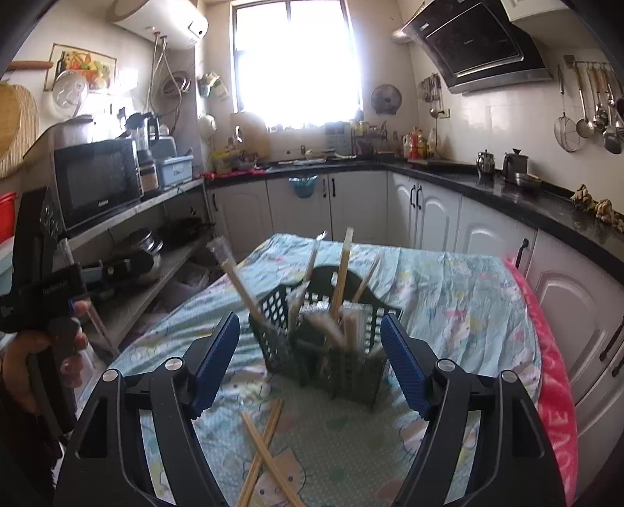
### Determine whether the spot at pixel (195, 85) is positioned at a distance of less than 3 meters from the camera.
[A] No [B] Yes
[B] Yes

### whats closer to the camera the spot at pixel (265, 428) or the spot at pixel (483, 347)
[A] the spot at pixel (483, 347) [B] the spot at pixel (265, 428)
[B] the spot at pixel (265, 428)

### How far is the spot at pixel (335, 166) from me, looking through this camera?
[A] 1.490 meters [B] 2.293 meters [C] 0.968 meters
[A] 1.490 meters

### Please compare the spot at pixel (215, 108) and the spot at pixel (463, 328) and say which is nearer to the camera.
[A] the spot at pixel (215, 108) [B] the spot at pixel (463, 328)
[B] the spot at pixel (463, 328)

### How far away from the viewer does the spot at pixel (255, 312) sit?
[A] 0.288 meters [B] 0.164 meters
[A] 0.288 meters

